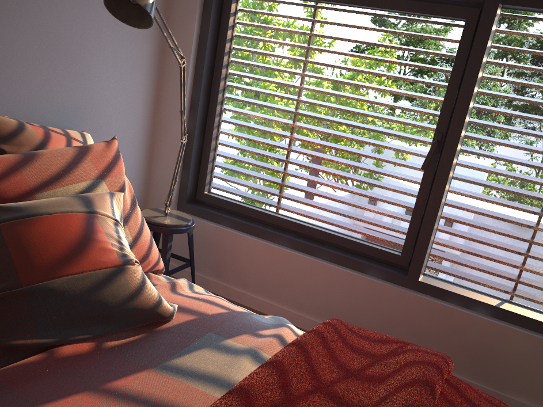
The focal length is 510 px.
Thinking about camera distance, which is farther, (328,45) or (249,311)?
(328,45)

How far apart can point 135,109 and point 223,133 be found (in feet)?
1.73

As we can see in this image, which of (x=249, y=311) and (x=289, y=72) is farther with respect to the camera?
(x=289, y=72)

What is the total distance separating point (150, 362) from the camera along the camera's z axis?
1.38 metres

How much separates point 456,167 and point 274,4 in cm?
133

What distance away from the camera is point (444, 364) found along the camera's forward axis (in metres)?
1.50

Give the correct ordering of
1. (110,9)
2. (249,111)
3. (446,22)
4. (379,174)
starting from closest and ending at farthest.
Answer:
(110,9), (446,22), (379,174), (249,111)

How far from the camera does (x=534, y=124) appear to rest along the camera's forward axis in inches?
93.1

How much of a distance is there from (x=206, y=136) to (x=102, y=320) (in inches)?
73.0

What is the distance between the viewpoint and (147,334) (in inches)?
60.6

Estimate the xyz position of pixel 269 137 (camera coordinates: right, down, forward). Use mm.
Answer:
(-13, -380, 2997)

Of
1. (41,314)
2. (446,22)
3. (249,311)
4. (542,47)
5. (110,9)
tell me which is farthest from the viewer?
(446,22)

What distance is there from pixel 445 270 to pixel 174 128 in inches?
68.9

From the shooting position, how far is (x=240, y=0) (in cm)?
296

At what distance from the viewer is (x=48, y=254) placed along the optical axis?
1.42 meters

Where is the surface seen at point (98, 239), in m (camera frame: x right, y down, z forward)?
(-0.52, 0.11, 1.54)

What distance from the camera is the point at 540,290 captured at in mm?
2436

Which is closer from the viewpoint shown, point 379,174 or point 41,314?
point 41,314

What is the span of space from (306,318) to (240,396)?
175cm

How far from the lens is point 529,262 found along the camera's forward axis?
2444 millimetres

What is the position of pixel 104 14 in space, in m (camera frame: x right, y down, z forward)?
(-0.82, -0.93, 2.58)

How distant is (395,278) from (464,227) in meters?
0.43

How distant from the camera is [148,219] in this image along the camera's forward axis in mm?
2667
